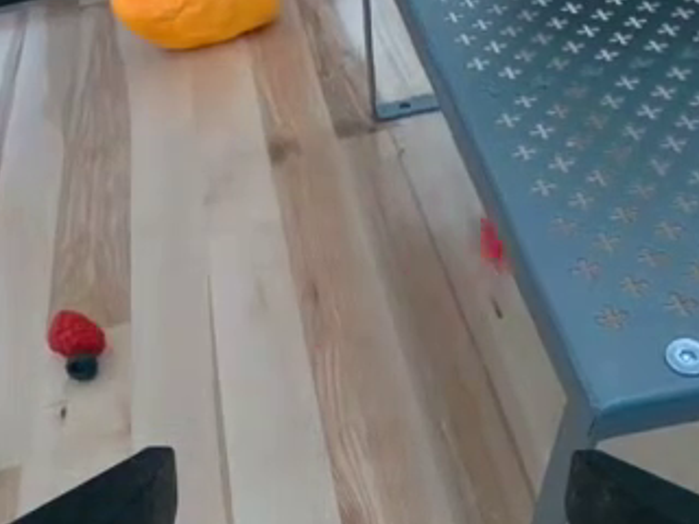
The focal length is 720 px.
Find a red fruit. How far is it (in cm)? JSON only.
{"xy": [75, 332], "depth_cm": 34.7}
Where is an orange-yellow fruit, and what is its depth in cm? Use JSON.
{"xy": [191, 3], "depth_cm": 48.2}
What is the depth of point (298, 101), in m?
0.463
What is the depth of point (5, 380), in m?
0.352
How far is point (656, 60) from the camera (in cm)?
21.4
